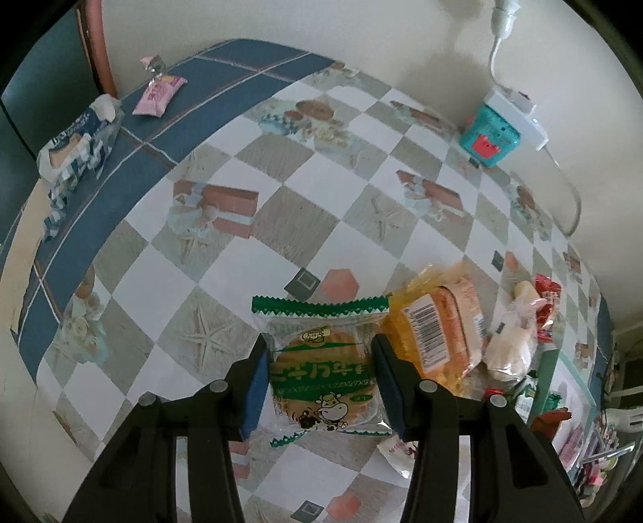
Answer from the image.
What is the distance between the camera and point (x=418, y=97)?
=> 33.4 cm
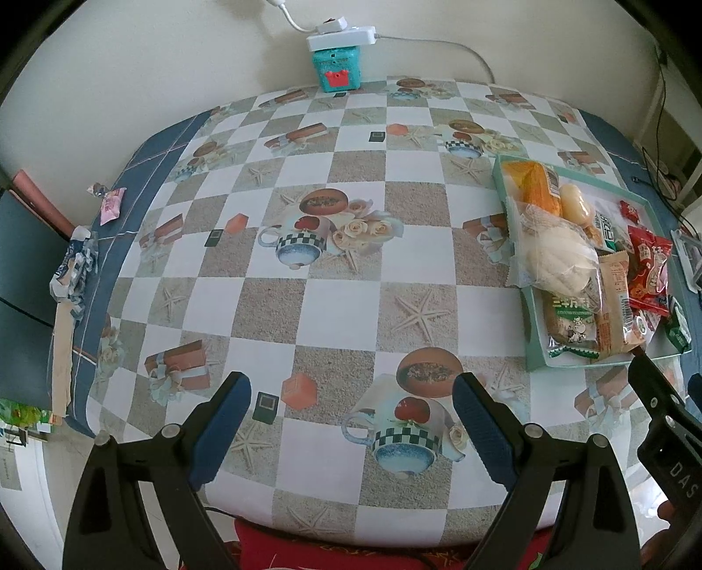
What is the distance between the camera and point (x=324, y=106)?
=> 36.5 cm
